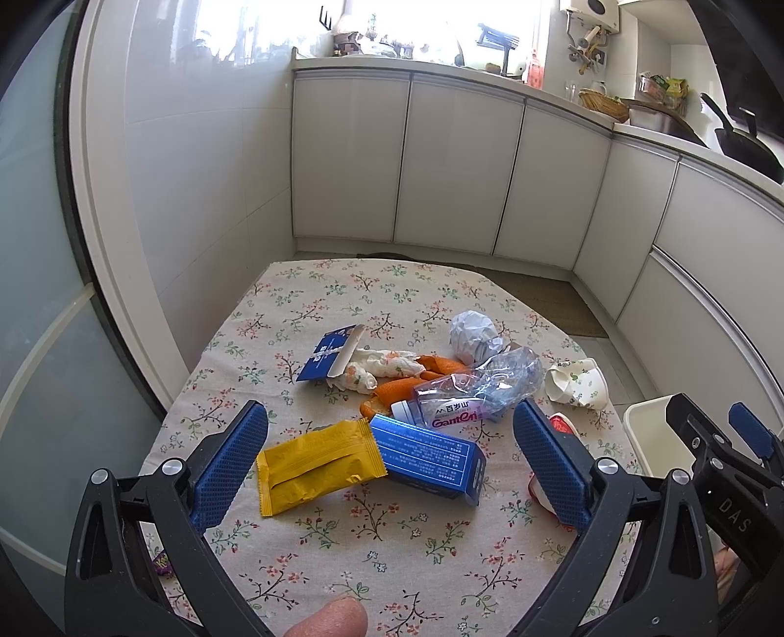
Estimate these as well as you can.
The yellow wrapper at (316,465) stays put; to reach it, must the crumpled tissue at (382,370) move farther from the camera or closer to it?
=> closer
The white paper ball at (472,336) stays where it is. Does the yellow wrapper at (316,465) need to be moved left or right to reach it?
=> right
Take the yellow wrapper at (316,465) as the reference point: in the frame, is the white paper ball at (472,336) up or down from it?
=> up
Which way in the image, up or down, should the robot move the white paper ball at (472,336) to put it at the blue box at (428,455)?
=> down
Along the camera's depth axis, is the white paper ball at (472,336) farther or closer than the yellow wrapper at (316,465)?
=> farther
would the white paper ball at (472,336) travel farther from the camera or closer to it on its way to the blue box at (428,455)?
=> closer
With the gripper camera view in mind, would the white paper ball at (472,336) be wider than 4.7 cm?
=> yes
